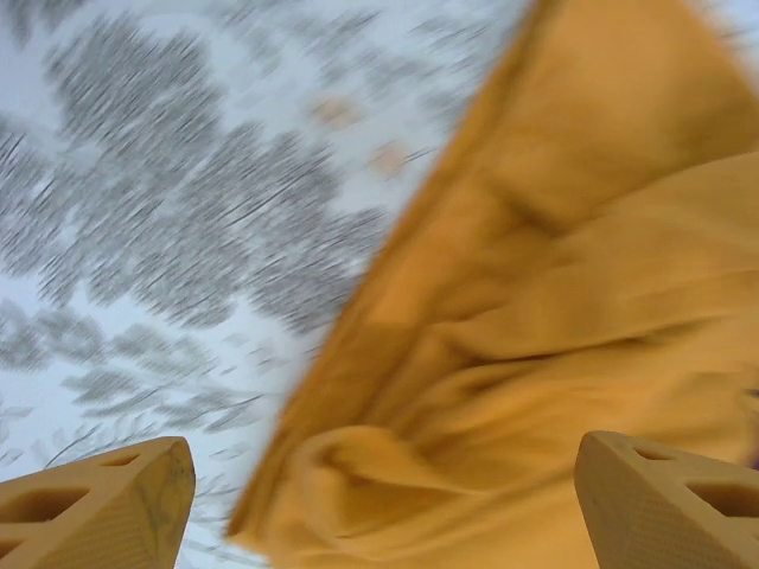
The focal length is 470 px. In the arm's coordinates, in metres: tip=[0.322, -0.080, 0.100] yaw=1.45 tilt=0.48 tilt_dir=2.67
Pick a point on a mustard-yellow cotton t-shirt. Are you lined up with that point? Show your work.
Mustard-yellow cotton t-shirt: pixel (569, 308)
Where the gripper would land: (344, 377)
Error right in the picture: about 0.079 m
Error up in the picture: about 0.026 m
Picture right, in the arm's axes = (cos(yaw), sin(yaw)) = (cos(1.45), sin(1.45)) = (0.121, 0.993)
Picture up, in the arm's axes = (-sin(yaw), cos(yaw)) = (-0.993, 0.121)
Move = error right * picture right + error up * picture up = 0.079 * (0.121, 0.993) + 0.026 * (-0.993, 0.121) = (-0.016, 0.082) m
New position = tip + move = (0.322, -0.080) + (-0.016, 0.082) = (0.306, 0.002) m
Distance to move = sqrt((-0.016)^2 + 0.082^2) = 0.084 m
Lined up (within 0.02 m)? 0.084 >= 0.02, so no
